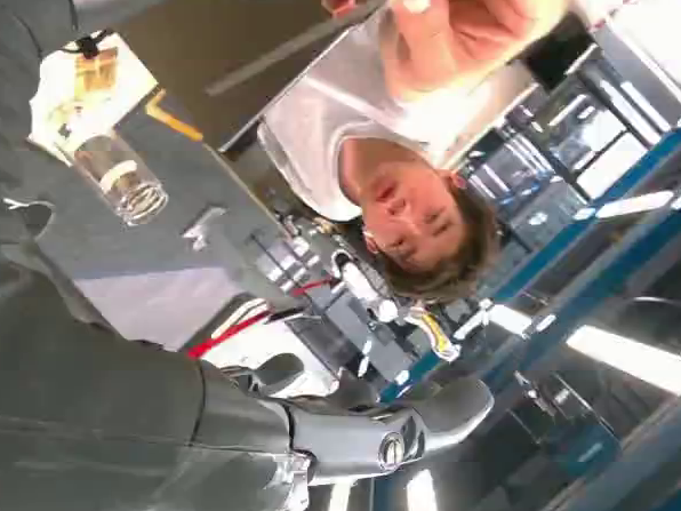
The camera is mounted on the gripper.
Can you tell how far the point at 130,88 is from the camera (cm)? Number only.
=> 65
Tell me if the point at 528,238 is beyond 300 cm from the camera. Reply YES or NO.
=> YES.
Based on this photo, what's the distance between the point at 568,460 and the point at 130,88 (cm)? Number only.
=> 208
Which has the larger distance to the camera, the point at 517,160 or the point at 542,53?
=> point at 517,160
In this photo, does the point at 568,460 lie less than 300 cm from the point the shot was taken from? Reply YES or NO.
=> YES.
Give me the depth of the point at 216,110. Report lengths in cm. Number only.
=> 36
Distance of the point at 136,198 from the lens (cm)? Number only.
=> 59
